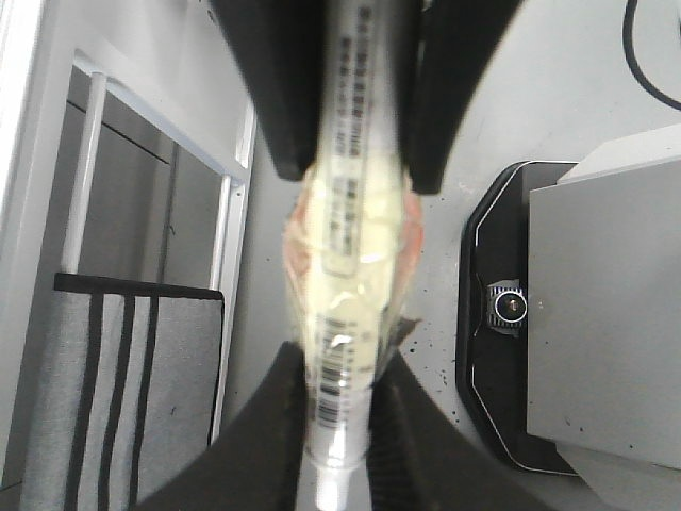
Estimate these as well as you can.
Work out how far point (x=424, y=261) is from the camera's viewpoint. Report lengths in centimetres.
Roughly 100.0 centimeters

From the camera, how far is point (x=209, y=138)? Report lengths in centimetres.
Roughly 53.0 centimeters

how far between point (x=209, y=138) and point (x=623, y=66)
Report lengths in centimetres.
Roughly 86.3 centimeters

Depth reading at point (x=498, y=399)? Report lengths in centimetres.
Roughly 84.0 centimeters

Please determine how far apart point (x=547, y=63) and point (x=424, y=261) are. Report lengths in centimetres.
Roughly 45.9 centimeters

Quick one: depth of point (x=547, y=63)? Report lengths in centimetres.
Roughly 103.5 centimeters

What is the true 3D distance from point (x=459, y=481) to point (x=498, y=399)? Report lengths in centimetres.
Roughly 84.0 centimeters

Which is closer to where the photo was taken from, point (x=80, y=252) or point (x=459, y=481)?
Point (x=459, y=481)

